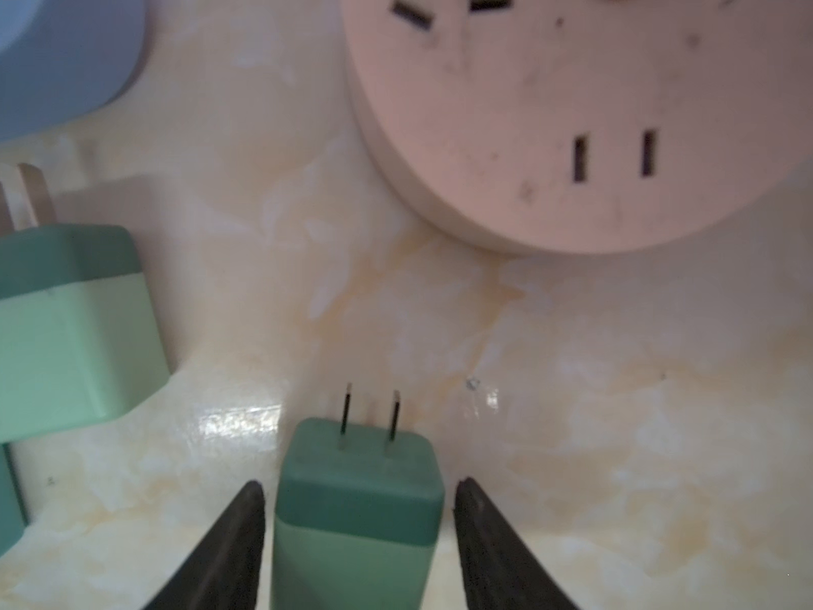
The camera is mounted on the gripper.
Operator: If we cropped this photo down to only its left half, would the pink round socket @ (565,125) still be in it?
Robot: no
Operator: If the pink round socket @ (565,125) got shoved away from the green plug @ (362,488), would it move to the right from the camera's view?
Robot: yes
